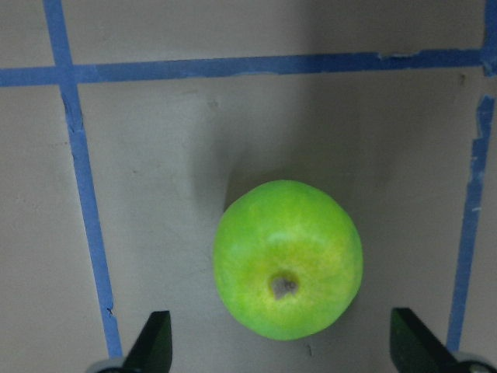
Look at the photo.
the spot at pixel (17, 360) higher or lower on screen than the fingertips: lower
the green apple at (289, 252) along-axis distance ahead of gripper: 1.0 cm
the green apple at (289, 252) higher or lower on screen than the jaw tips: higher
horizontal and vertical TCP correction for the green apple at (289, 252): right 0.5 cm and up 2.7 cm
